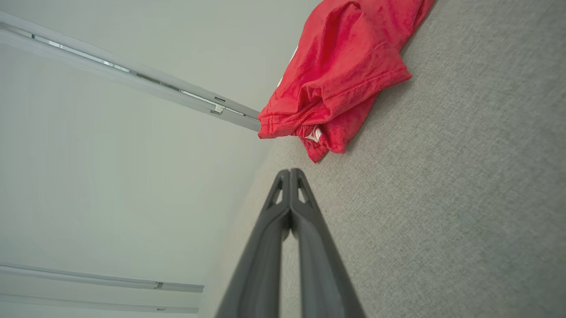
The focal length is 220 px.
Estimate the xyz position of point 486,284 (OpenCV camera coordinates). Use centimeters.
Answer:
(10.2, 6.4, 10.4)

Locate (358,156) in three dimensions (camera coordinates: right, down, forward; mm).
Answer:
(67, -1, 195)

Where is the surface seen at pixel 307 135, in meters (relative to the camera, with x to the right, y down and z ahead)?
(0.026, -0.024, 0.232)

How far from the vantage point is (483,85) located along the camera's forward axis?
0.407 feet

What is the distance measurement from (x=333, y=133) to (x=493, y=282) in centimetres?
14.7

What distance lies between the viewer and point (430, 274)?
0.126m

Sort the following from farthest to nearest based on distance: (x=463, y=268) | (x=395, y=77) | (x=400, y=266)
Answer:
(x=395, y=77) > (x=400, y=266) > (x=463, y=268)

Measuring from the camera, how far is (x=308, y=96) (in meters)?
0.207

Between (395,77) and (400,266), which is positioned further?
(395,77)

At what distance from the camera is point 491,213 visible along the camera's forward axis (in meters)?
0.109

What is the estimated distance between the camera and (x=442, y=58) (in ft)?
0.499

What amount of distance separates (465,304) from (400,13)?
0.207 metres

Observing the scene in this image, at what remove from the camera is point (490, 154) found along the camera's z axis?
115 mm

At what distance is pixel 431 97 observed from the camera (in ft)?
0.495

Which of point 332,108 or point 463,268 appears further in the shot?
point 332,108

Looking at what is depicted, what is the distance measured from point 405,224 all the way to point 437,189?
31mm

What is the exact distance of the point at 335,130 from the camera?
20.5 cm

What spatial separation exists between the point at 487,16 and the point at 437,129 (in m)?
0.080

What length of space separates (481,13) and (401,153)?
4.18 inches

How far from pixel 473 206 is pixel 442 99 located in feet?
0.232

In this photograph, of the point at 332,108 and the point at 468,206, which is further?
the point at 332,108

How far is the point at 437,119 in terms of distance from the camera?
14.3cm

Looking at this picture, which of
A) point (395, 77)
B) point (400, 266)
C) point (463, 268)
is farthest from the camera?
point (395, 77)
